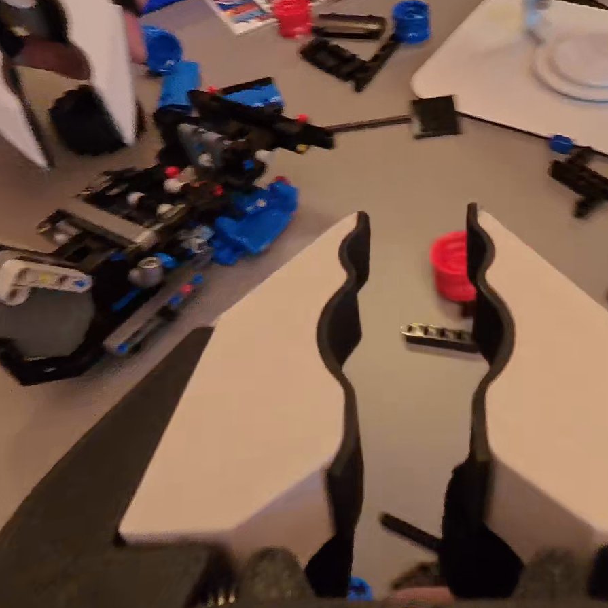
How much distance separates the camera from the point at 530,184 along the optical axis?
0.303 m

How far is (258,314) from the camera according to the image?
3.94 inches

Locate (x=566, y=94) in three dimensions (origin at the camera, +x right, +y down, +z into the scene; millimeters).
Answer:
(178, -143, 330)

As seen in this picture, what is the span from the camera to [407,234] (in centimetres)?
30.1

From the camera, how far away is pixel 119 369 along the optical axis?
294 mm

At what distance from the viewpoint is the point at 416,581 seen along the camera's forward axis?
0.666 feet

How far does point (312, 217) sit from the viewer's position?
0.326m

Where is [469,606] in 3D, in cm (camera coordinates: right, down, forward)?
(1.6, 2.9, 5.2)

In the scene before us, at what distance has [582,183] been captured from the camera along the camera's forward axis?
0.284 meters

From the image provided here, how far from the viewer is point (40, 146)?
0.264m

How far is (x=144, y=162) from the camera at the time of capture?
387 millimetres
